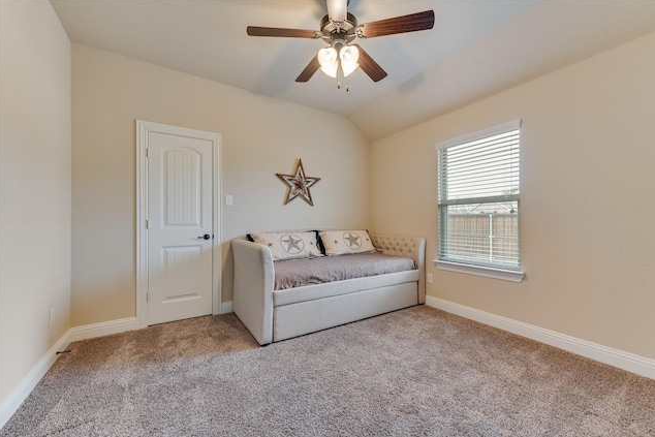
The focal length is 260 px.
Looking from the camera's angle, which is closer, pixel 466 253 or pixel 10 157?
pixel 10 157

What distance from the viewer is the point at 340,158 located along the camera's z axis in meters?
4.00

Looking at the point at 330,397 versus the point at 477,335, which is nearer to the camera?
the point at 330,397

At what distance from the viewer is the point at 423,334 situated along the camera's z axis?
2463mm

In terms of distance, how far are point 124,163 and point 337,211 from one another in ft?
8.47

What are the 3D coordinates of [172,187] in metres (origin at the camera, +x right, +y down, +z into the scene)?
(-1.63, -0.33, 2.74)

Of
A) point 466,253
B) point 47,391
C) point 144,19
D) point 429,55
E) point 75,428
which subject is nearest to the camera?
point 75,428

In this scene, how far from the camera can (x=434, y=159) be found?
325cm

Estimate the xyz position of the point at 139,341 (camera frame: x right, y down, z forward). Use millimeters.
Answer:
(-1649, 1082, 2301)

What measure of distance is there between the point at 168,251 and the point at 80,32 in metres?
2.04

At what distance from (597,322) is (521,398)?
1059 millimetres

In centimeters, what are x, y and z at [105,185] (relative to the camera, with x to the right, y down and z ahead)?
(-207, -31, 245)

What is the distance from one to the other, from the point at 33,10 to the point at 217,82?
1.47 meters

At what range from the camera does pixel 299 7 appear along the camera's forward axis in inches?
77.0

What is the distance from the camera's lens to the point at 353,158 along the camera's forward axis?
4.14m

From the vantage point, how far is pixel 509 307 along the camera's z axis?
99.4 inches

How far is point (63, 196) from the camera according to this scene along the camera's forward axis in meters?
2.16

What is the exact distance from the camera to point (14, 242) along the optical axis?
150 centimetres

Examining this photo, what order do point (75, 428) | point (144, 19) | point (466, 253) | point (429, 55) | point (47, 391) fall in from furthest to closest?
point (466, 253) > point (429, 55) > point (144, 19) > point (47, 391) > point (75, 428)

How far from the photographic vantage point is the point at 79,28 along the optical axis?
2167mm

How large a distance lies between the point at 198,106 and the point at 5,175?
183 centimetres

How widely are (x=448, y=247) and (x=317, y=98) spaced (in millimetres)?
2507
